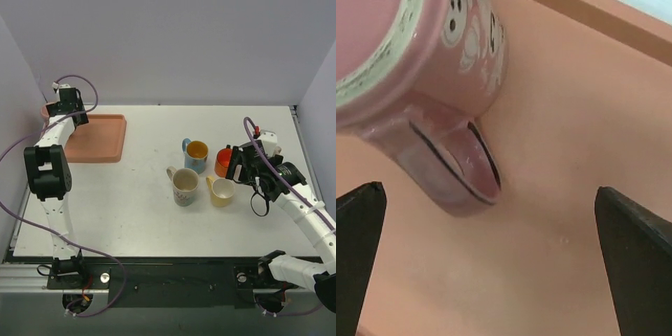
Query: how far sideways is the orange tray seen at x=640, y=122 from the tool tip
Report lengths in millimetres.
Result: right 76 mm
